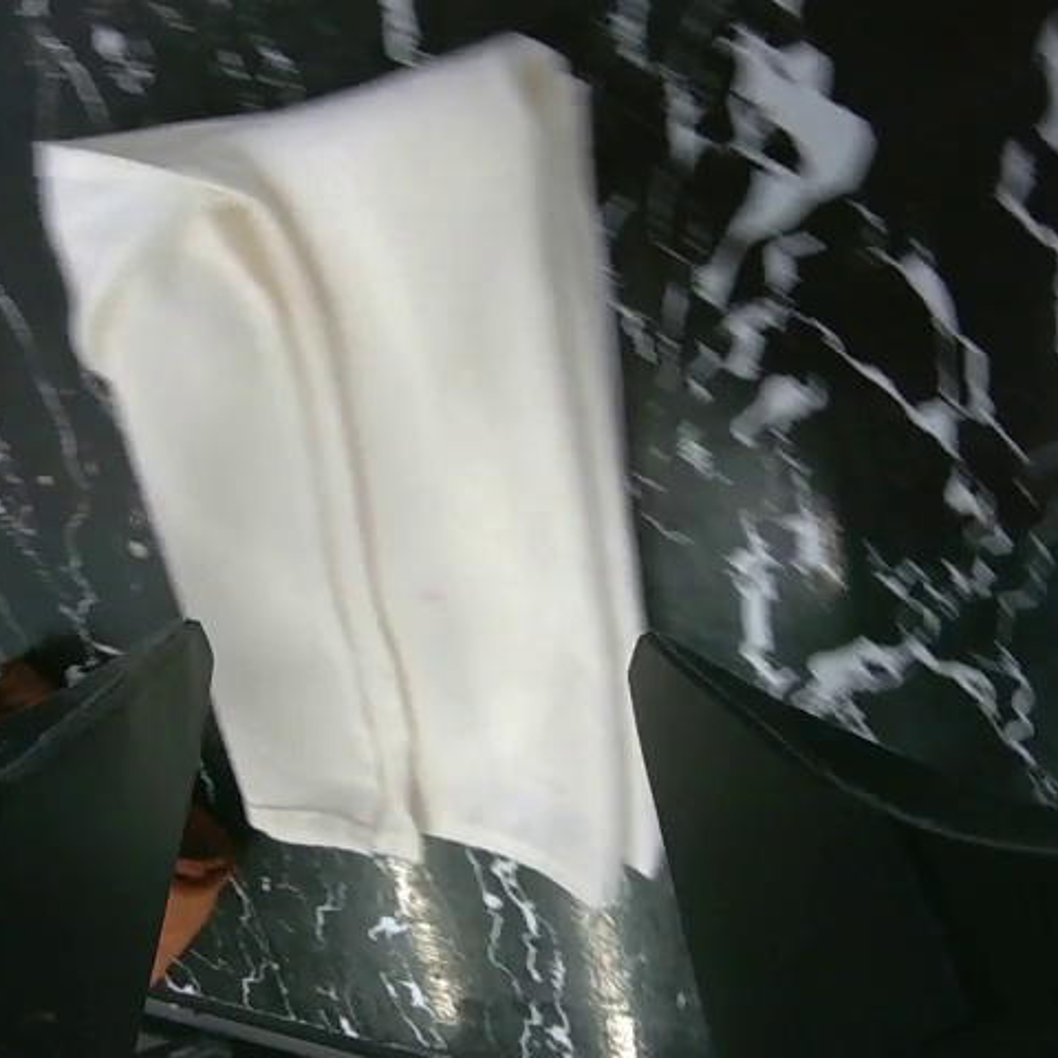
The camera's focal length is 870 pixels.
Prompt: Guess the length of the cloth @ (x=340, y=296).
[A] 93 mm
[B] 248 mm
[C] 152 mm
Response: B

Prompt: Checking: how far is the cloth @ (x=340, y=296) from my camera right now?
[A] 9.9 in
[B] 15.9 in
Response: A

